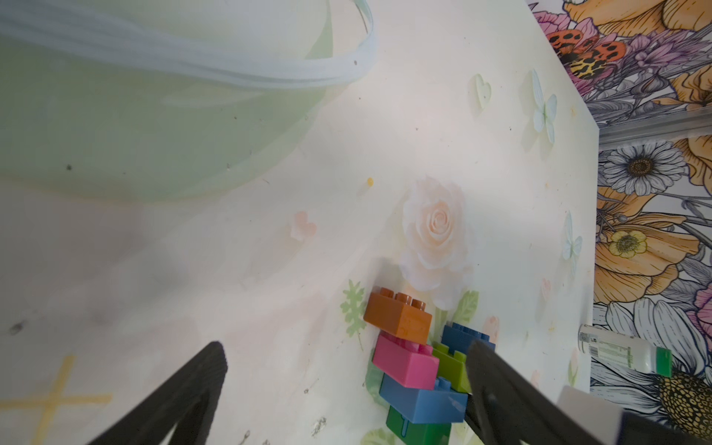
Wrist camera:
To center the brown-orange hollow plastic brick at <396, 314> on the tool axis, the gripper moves 3.1 cm right and 3.6 cm down.
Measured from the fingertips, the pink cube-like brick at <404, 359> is 8.7 cm away.
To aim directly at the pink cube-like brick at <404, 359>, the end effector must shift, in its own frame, down.
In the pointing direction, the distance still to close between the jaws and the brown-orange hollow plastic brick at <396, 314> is 5.2 cm.
